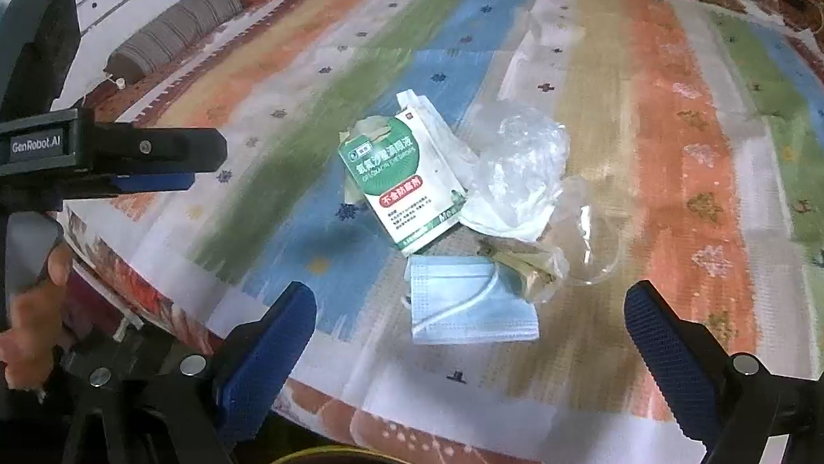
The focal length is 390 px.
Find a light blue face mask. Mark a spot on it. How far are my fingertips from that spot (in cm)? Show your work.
Where the fingertips would meet: pixel (472, 285), depth ≈ 12.9 cm
Light blue face mask: pixel (461, 298), depth ≈ 26.2 cm
Ahead = object depth − fingertip depth = 26.2 − 12.9 = 13.3 cm
Right of the fingertips ≈ -0.7 cm
Down from the fingertips ≈ 4.7 cm
Total distance = √(ahead² + right² + down²) = √(13.3² + (-0.7)² + 4.7²) = 14.1 cm
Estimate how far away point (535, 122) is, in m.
0.280
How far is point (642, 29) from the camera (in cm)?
58.9
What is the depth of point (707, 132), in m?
0.397
